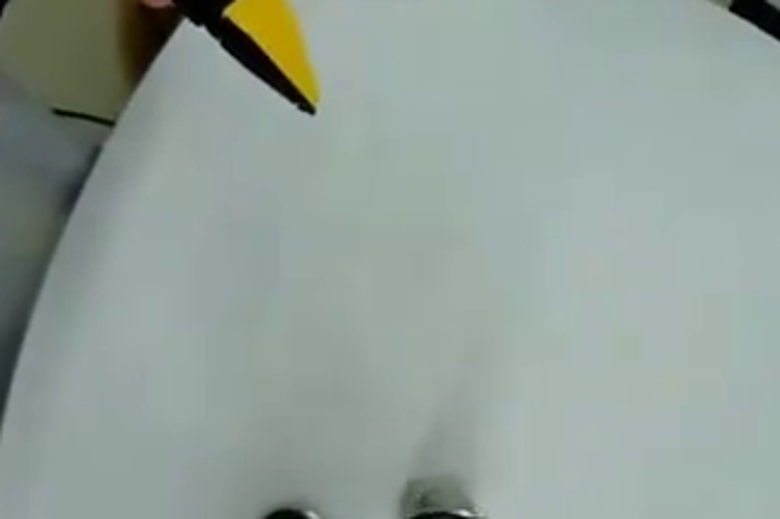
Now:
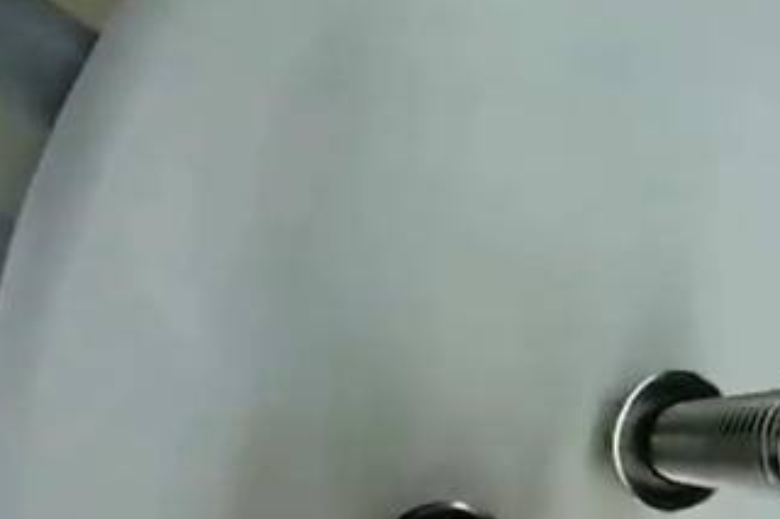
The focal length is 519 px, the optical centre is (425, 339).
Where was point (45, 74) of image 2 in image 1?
[60, 180]
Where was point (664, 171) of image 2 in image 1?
[475, 332]
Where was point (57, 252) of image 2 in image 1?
[71, 331]
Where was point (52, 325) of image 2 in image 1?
[67, 382]
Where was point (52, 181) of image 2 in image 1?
[67, 274]
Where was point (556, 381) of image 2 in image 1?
[375, 464]
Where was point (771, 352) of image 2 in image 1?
[532, 461]
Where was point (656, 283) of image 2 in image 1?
[451, 410]
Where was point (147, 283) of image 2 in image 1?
[135, 368]
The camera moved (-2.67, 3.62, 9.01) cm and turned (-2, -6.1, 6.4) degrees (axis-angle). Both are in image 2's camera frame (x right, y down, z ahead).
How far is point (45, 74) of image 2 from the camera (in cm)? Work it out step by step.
In image 1: (60, 180)
Lens distortion: too large to triangulate
Estimated depth ≈ 15.0 cm
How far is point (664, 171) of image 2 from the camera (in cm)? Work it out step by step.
In image 1: (475, 332)
Lens distortion: too large to triangulate
Estimated depth ≈ 14.1 cm
